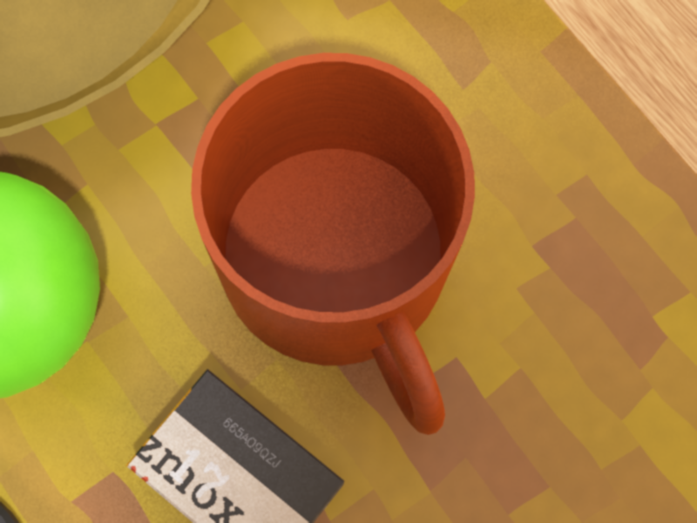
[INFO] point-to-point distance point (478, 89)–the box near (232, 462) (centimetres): 17.9
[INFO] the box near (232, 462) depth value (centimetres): 35.8
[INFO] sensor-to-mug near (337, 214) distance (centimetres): 40.7
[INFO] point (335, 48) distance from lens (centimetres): 42.9
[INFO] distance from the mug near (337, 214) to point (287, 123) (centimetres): 4.6
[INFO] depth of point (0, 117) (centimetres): 41.4
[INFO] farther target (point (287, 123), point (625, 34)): point (625, 34)
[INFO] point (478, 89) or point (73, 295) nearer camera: point (73, 295)
